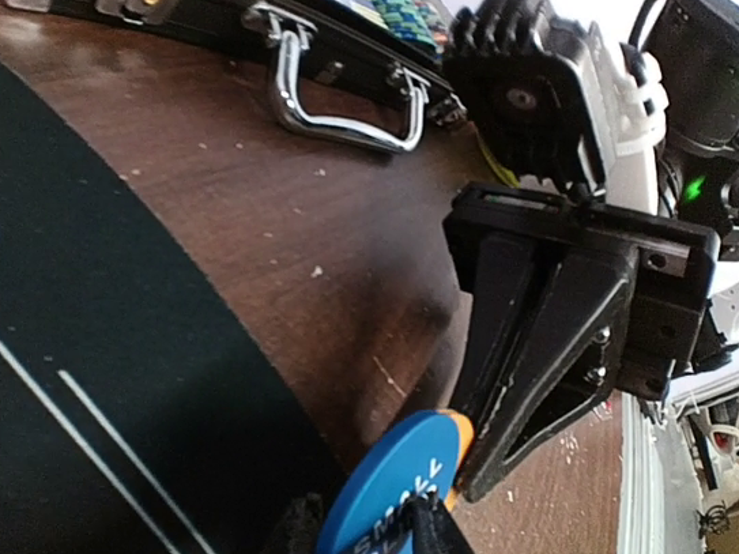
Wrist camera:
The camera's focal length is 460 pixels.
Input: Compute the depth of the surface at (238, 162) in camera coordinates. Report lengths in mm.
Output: Approximately 145 mm.
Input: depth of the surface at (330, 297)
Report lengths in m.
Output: Approximately 0.151 m.
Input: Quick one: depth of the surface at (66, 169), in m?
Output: Approximately 0.093 m.
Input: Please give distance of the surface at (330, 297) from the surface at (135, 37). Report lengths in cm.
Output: Approximately 11.4 cm.
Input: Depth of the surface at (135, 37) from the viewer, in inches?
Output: Approximately 5.1 in.
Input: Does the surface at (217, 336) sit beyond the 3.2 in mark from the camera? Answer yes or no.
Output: Yes.
